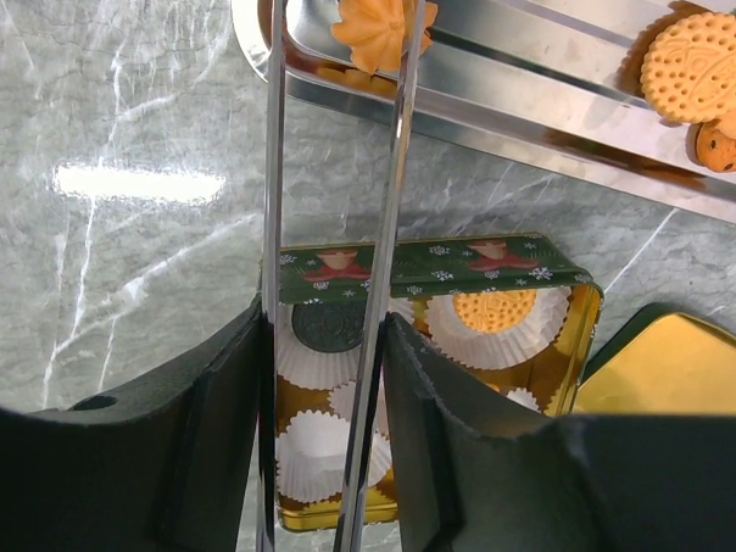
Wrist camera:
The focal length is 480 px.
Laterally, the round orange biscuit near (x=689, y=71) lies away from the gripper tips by 6.4 inches right.
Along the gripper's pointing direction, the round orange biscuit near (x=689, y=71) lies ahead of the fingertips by 4.9 inches.
